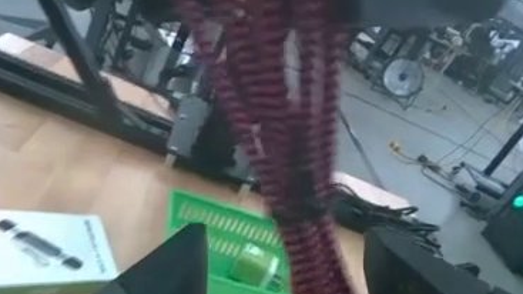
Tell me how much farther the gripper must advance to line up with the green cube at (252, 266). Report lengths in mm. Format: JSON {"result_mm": 296}
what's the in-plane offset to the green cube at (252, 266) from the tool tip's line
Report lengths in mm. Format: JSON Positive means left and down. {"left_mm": 7, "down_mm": 180}
